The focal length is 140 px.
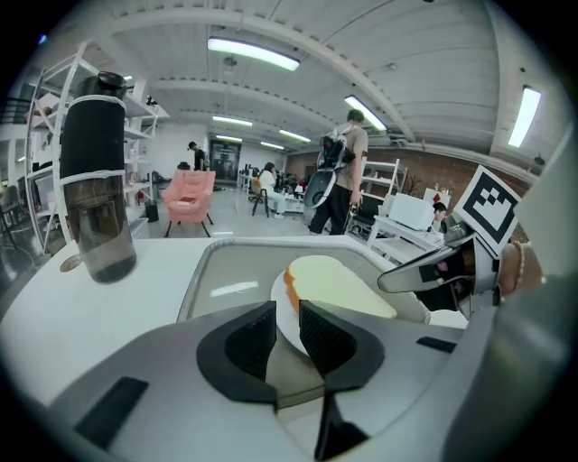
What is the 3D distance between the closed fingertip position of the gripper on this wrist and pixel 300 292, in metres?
0.037

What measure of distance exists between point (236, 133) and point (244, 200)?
333.3 cm

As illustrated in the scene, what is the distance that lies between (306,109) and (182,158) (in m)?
4.817

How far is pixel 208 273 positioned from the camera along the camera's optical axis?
176mm

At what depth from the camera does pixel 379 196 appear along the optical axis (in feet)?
11.262

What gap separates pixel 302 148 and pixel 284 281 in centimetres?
602.1

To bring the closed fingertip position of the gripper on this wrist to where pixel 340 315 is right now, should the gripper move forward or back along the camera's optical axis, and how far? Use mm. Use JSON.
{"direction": "back", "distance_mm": 35}

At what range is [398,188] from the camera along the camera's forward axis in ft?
9.220

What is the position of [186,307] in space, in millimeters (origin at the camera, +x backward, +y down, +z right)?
(-116, 83, -111)

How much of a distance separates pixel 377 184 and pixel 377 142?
4.038 feet

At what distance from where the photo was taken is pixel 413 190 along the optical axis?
2.459m

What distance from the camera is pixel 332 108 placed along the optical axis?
263.6 centimetres

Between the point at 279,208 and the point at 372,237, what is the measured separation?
2.335 m

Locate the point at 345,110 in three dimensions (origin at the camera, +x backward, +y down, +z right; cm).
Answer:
(-255.8, -298.0, 138.9)

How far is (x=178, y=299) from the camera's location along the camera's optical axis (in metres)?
0.124

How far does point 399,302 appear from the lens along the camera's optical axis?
0.179 m

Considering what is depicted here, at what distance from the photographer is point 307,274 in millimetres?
171

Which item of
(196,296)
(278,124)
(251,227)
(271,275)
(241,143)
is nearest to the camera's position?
(196,296)

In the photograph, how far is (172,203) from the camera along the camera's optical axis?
4.471ft

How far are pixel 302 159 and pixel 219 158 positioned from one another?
3.517 m

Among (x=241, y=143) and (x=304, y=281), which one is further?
(x=241, y=143)

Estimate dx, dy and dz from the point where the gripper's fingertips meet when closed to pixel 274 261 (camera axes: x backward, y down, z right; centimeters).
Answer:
(-13.5, 0.1, -3.5)

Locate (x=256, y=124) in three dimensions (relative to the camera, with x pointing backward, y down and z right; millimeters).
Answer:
(-4135, -3858, -1154)

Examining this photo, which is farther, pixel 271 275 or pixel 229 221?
pixel 229 221

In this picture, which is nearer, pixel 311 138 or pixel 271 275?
pixel 271 275

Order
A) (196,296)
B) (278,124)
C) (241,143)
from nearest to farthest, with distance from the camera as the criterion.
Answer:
(196,296) < (278,124) < (241,143)

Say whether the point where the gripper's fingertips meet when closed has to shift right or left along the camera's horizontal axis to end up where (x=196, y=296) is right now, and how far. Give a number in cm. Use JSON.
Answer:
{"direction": "left", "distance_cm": 11.8}
